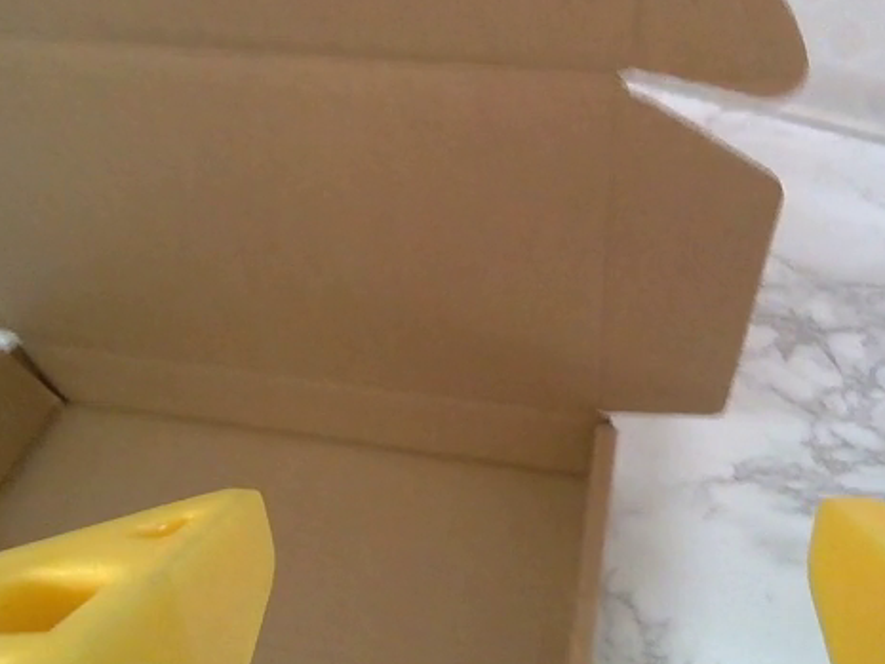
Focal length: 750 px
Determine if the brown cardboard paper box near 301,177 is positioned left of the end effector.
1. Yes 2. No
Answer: 1.
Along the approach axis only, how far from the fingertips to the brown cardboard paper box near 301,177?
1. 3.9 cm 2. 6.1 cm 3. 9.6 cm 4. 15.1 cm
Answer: 4.
